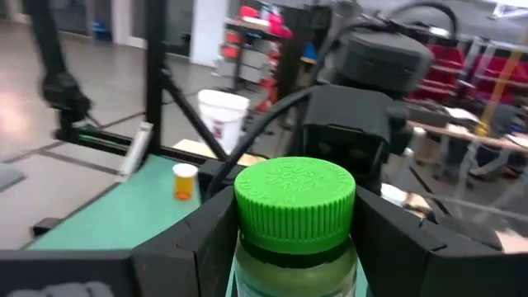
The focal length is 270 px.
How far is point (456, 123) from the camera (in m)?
2.123
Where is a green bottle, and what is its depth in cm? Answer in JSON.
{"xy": [295, 258], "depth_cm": 8.6}
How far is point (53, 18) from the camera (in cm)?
58.7
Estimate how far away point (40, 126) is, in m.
2.571
